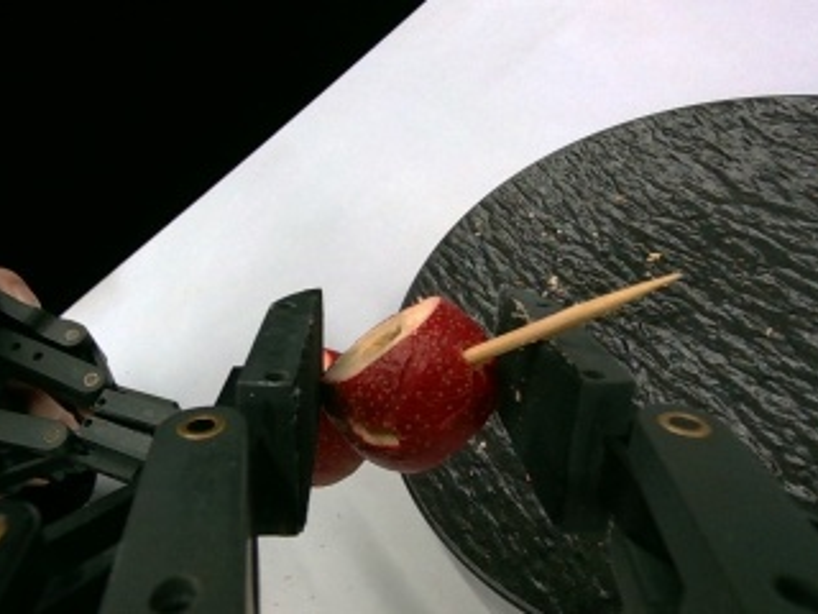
(1) Looking at the small fruit @ <410, 400>, how wide is it in metres? Tell me briefly.
Solution: Close to 0.027m.
(2) Which is at a greater distance from the camera, the dark round plate @ <745, 193> or the wooden skewer @ <568, 318>? Tell me briefly.
Solution: The dark round plate, it's more distant.
